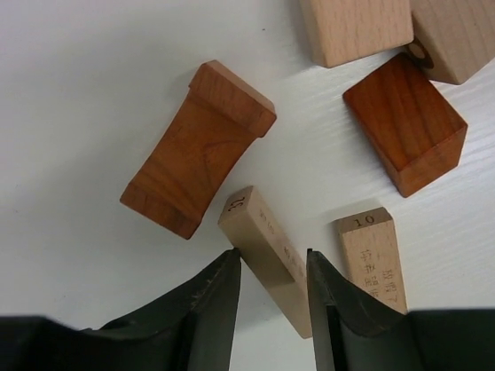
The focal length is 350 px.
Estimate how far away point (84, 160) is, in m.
0.15
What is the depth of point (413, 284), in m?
0.19
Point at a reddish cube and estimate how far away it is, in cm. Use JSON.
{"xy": [405, 120], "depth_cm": 13.3}
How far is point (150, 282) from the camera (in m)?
0.18
